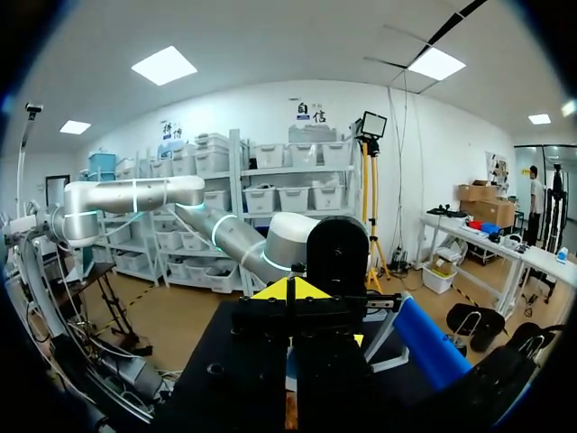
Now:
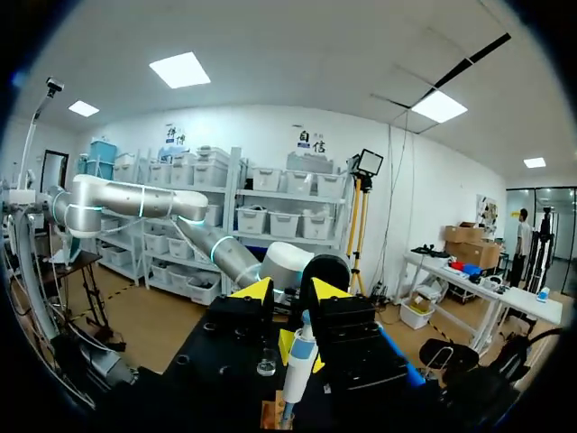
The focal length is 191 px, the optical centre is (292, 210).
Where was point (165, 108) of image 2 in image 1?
[157, 107]
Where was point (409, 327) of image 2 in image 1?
[433, 292]
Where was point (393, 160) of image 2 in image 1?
[397, 122]
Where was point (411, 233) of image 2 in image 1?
[425, 194]
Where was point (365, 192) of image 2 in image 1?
[373, 156]
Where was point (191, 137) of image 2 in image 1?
[188, 129]
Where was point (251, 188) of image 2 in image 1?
[255, 167]
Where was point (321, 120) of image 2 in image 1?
[317, 90]
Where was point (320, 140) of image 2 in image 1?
[319, 110]
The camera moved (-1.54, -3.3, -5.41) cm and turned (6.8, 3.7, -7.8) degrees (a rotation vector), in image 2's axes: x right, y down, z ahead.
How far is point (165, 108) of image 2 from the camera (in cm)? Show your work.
Match in image 1: (157, 107)
Lens distortion: too large to triangulate
Estimated depth ≈ 224.0 cm
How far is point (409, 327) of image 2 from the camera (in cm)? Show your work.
Match in image 1: (433, 292)
Lens distortion: too large to triangulate
Estimated depth ≈ 160.3 cm
